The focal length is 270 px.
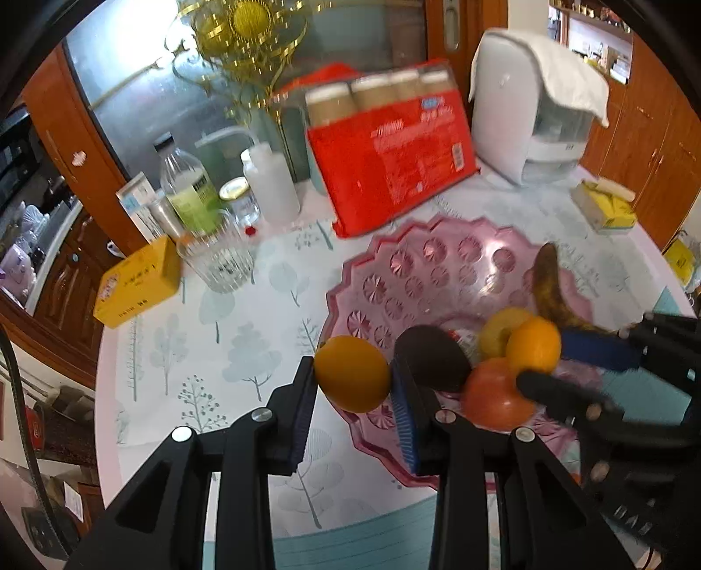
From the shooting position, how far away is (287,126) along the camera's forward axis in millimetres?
397

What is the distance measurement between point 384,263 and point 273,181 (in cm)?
20.6

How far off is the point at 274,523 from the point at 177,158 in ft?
1.528

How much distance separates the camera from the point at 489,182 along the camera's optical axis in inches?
16.31

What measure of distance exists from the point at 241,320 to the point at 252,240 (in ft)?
0.468

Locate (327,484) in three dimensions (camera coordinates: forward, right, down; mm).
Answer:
(211, -21, 178)

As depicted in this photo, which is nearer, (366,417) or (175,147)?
(366,417)

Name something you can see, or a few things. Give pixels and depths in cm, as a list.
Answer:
- bowl (373,281): 26.9 cm

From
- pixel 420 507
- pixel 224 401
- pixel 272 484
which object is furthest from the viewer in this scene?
pixel 224 401

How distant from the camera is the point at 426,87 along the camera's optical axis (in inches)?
11.72

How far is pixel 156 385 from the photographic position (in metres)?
0.281

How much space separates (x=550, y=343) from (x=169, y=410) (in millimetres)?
403

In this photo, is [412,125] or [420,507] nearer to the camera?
[420,507]

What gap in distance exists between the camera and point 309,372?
4.13 inches

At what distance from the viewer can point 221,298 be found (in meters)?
0.344

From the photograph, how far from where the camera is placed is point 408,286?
0.939ft

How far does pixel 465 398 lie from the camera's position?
192 mm

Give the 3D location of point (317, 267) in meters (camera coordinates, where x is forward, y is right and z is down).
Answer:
(0.351, -0.041, -0.039)
